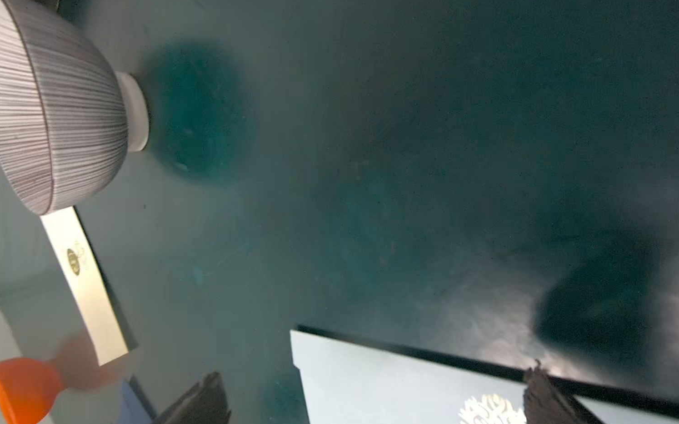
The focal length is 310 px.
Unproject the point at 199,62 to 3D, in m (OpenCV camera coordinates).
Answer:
(-0.077, -0.078, 0.183)

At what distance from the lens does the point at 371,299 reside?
0.141 metres

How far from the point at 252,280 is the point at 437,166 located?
0.131 meters

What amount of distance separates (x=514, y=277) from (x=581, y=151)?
43 millimetres

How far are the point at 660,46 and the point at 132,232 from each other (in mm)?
333

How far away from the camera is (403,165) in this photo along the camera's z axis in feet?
0.394

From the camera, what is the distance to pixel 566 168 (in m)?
0.088

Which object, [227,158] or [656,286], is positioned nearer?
[656,286]

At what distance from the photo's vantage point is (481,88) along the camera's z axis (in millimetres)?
99

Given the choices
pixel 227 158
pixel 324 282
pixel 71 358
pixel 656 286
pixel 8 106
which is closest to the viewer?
pixel 656 286

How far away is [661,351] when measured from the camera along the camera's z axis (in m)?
0.081

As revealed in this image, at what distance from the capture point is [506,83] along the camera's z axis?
0.094 m

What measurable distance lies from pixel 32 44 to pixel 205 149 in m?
0.079

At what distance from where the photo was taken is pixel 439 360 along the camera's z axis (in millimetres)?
125

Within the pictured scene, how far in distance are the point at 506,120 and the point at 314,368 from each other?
0.491 ft

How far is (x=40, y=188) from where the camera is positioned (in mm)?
205

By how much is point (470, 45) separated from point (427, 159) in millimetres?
37

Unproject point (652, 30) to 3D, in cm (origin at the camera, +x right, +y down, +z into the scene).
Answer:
(8.1, -4.4, 7.2)

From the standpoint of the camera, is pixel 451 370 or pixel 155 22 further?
pixel 155 22

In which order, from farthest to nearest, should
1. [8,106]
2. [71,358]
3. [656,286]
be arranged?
1. [71,358]
2. [8,106]
3. [656,286]

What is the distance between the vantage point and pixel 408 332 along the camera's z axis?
0.433ft

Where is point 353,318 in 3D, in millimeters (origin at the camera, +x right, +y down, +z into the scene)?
(8, 49, 149)

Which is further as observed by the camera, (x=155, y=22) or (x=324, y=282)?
(x=155, y=22)
